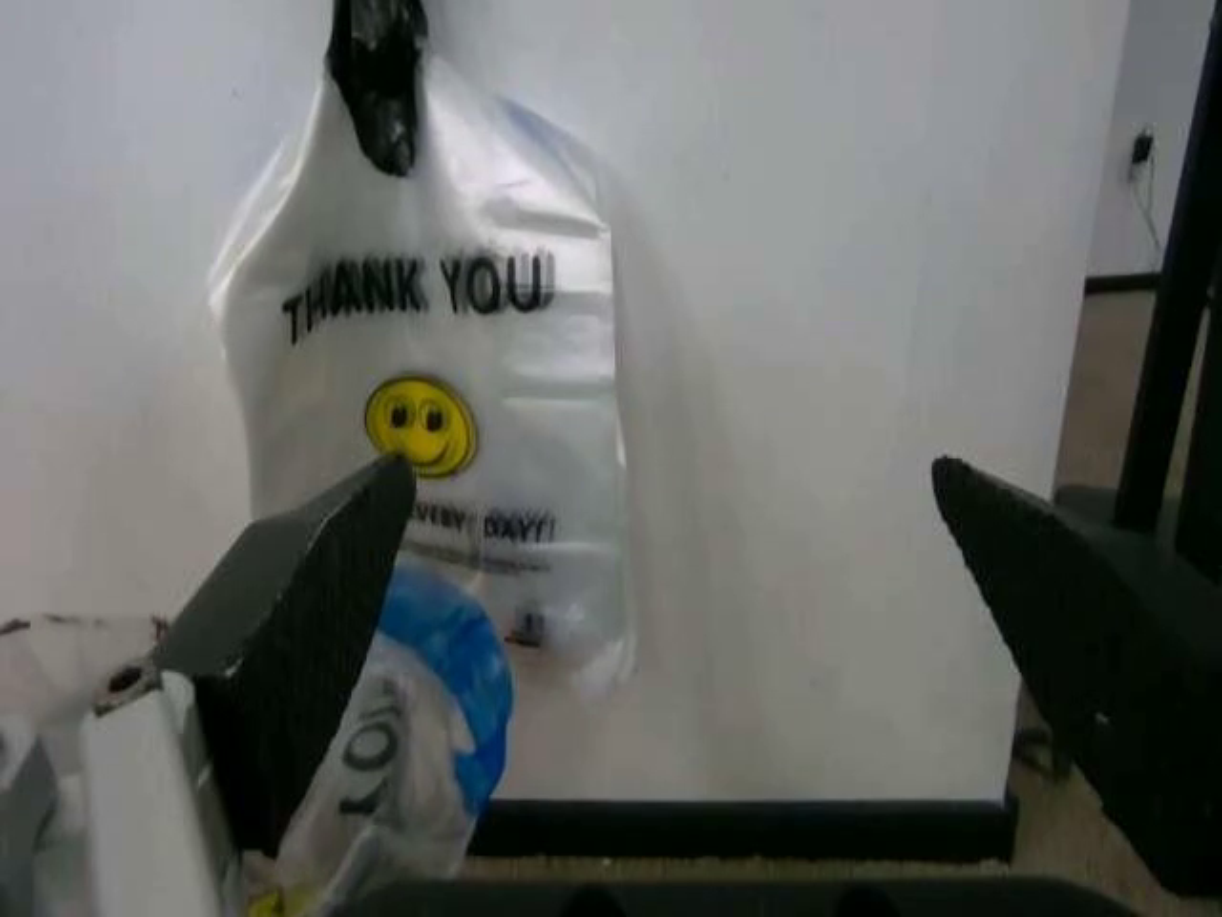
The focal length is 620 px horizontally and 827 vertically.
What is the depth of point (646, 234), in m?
0.469
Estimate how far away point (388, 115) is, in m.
0.435
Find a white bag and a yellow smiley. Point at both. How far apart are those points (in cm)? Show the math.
White bag: at (413, 304), depth ≈ 47.8 cm
Yellow smiley: at (417, 419), depth ≈ 49.4 cm
Difference across the image ≈ 6.5 cm
Depth difference = 49.4 - 47.8 = 1.6 cm
Distance = sqrt(difference across the image^2 + depth difference^2) = sqrt(6.5^2 + 1.6^2) = 6.7 cm
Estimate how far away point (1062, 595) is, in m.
0.088
